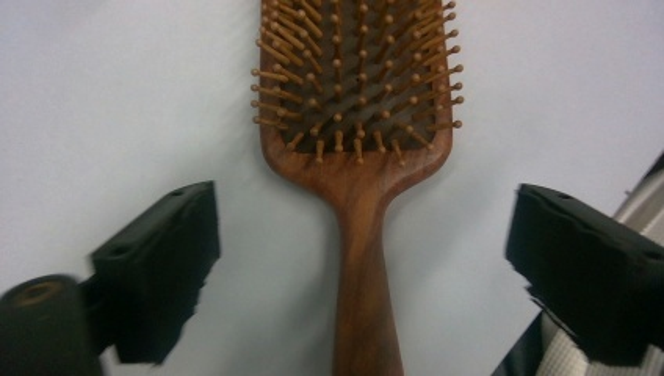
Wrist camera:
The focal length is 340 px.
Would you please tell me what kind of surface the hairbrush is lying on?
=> A plain, whitish surface
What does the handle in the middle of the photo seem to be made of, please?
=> Brown wood
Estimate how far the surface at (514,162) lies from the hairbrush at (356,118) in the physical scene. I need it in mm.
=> 82 mm
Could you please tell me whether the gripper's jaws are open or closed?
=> The gripper's jaws are open.
